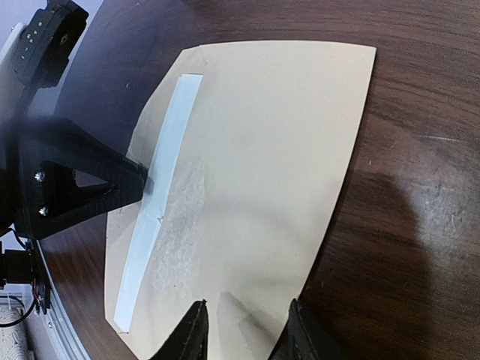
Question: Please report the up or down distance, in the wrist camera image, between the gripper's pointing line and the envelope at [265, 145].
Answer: A correction of 2.2 inches up.

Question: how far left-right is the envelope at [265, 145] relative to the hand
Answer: About 0.3 inches right.

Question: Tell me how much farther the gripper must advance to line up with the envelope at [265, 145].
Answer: Estimated 1.9 inches.

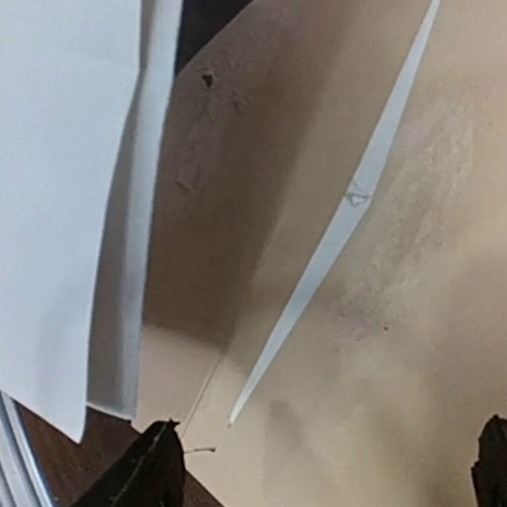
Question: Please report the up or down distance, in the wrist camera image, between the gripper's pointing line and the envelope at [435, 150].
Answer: A correction of 1.5 inches up.

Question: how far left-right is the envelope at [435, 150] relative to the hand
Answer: About 1.2 inches right.

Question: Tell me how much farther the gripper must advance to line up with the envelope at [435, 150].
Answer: Estimated 2.8 inches.

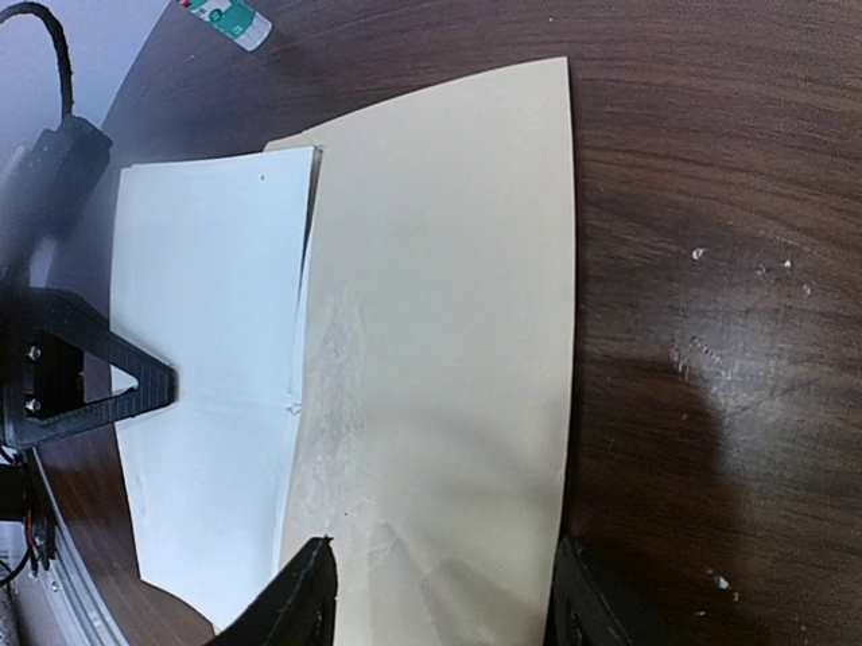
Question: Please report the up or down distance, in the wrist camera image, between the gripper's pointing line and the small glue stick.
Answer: A correction of 6.5 inches up.

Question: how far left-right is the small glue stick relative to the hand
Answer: About 4.8 inches left.

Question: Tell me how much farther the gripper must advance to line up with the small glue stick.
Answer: Estimated 7.9 inches.

